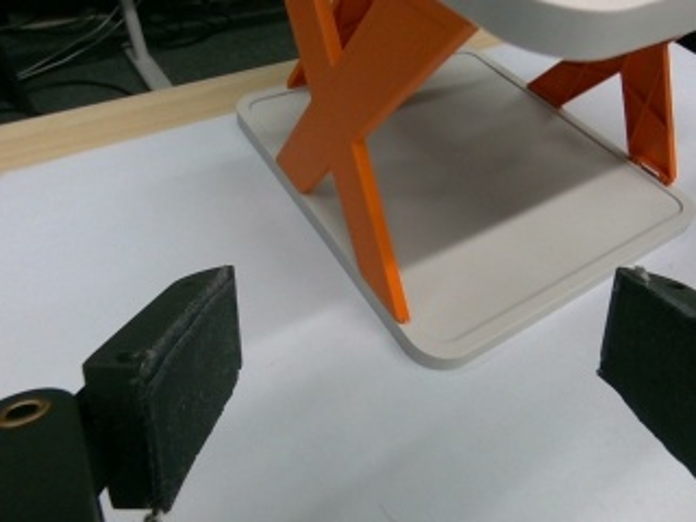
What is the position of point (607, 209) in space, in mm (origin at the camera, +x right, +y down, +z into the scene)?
(175, -34, 306)

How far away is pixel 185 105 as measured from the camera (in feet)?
1.352

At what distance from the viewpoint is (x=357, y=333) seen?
24.7 cm

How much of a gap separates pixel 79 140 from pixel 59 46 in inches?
67.11

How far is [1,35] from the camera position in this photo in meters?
1.749

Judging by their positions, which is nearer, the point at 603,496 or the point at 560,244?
the point at 603,496

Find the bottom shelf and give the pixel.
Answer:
(527, 205)

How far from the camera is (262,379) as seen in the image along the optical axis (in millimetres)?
229

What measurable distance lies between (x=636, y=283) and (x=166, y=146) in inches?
12.94

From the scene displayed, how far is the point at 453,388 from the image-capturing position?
22.9 cm

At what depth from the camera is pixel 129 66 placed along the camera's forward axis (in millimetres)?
1671

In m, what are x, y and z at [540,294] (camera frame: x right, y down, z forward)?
(0.108, 0.019, 0.256)

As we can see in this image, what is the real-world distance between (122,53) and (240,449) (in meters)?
1.876

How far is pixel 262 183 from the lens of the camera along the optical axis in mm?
318

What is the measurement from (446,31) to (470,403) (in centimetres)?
16.5

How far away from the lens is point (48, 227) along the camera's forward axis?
0.286 m

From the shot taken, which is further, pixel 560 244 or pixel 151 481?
pixel 560 244

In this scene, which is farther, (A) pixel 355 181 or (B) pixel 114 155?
(B) pixel 114 155
